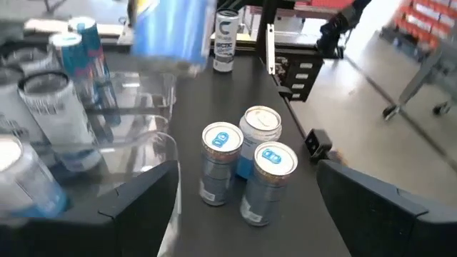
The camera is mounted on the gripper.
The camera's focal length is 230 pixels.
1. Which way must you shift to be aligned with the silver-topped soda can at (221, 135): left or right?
left
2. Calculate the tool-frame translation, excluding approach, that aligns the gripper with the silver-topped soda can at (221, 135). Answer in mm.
22 left and 51 down
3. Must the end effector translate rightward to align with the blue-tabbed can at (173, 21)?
No
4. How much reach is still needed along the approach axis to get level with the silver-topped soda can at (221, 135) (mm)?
176
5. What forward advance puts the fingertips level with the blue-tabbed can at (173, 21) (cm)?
2.4
